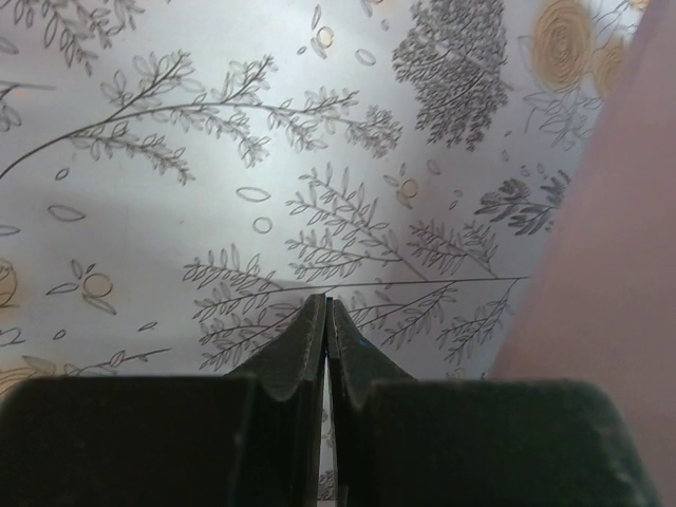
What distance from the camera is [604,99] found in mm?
204

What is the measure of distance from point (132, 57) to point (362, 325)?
12.5 centimetres

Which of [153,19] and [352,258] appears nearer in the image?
[153,19]

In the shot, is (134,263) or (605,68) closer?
(134,263)

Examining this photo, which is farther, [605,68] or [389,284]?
[605,68]

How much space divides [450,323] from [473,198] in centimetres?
5.9

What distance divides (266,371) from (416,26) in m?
0.136

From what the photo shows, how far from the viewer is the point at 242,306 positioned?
149 millimetres

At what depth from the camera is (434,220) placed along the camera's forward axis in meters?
0.177

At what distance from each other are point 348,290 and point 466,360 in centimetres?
8.2

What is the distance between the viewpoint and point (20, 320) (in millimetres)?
121

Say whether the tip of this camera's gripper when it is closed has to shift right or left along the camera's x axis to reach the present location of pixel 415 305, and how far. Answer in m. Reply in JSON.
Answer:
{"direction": "right", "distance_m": 0.039}

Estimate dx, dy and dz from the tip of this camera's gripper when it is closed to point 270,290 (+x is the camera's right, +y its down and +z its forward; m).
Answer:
(-0.020, -0.006, 0.003)

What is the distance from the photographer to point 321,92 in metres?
0.143

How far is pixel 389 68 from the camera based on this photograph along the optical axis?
0.151 meters

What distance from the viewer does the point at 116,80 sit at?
11.7cm

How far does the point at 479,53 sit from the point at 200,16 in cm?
10.9

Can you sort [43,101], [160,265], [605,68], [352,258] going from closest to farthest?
[43,101] → [160,265] → [352,258] → [605,68]

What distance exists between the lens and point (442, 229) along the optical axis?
0.179m

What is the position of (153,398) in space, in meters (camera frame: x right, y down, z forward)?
(-0.014, 0.011, 0.033)

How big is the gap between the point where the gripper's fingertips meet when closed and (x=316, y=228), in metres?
0.029

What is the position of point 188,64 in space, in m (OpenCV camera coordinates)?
(-0.043, -0.058, 0.124)

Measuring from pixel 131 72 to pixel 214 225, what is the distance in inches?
2.00

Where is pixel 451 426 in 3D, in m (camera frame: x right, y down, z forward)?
(0.009, 0.013, 0.032)

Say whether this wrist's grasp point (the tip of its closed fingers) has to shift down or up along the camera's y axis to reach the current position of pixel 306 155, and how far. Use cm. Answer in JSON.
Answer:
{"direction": "up", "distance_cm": 5.4}

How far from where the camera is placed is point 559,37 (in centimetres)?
18.2

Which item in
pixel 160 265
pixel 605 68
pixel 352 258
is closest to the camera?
pixel 160 265
